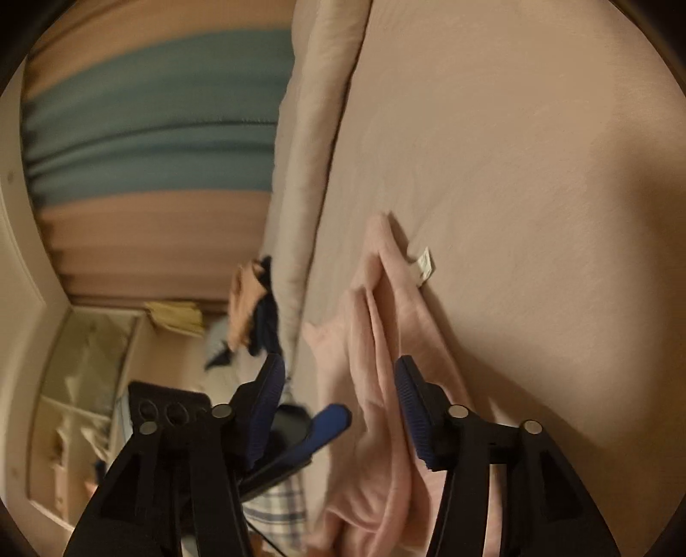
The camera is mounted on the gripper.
the point at [507, 100] or the rolled pink duvet near [386, 357] farther away	the rolled pink duvet near [386, 357]
nearer item, the point at [248, 153] vs the point at [482, 432]	the point at [482, 432]
the point at [261, 234] z-depth	141.3 cm
camera-to-point at [457, 362] distance	10.6 cm
the point at [138, 225] distance from viewpoint	115.2 cm
real distance the rolled pink duvet near [386, 357] to the point at [248, 153]	124.7 cm
the point at [462, 244] depth (from camera)	10.4 cm
the point at [457, 362] → the point at [138, 225] length	167.1 cm
